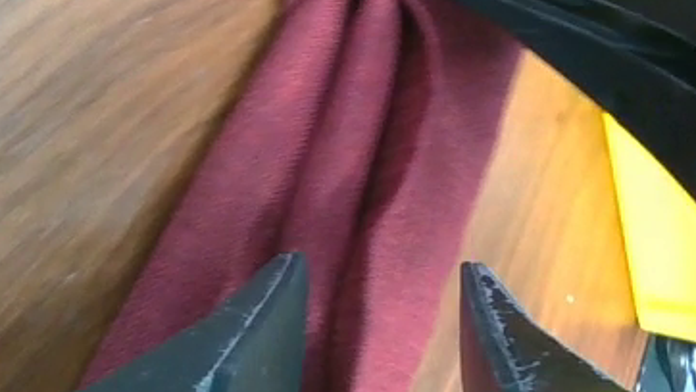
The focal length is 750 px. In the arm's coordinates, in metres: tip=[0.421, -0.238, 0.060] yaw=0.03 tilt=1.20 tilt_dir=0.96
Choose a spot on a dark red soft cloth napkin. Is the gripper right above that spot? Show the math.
Dark red soft cloth napkin: pixel (352, 152)
Going straight down, the gripper lands at: (380, 273)
Error right in the picture ≈ 0.038 m, ignoring height (the point only appears left of the landing spot because of the viewpoint)
Error up in the picture ≈ 0.023 m
Picture right, in the arm's axes = (cos(yaw), sin(yaw)) = (cos(0.03), sin(0.03)) = (1.000, 0.030)
Picture up, in the arm's axes = (-sin(yaw), cos(yaw)) = (-0.030, 1.000)
Move = error right · picture right + error up · picture up = 0.038 · (1.000, 0.030) + 0.023 · (-0.030, 1.000) = (0.037, 0.024) m
Target = tip + move = (0.421, -0.238) + (0.037, 0.024) = (0.458, -0.214) m
Distance to move = √(0.037² + 0.024²) = 0.044 m
Lined up (within 0.02 m)? 0.044 ≥ 0.02, so no
